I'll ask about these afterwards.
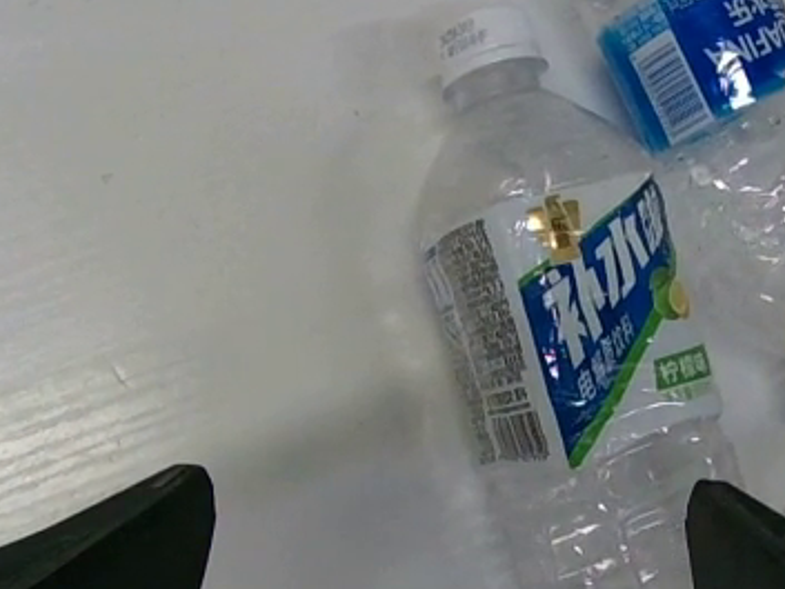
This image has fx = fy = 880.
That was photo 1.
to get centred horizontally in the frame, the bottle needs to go left.
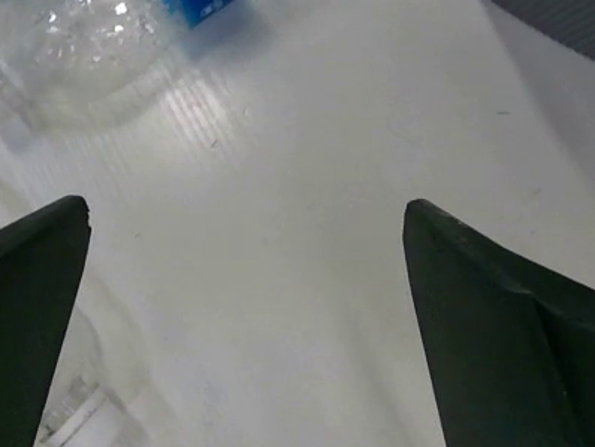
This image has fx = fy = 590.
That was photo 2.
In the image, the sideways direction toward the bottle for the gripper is left.
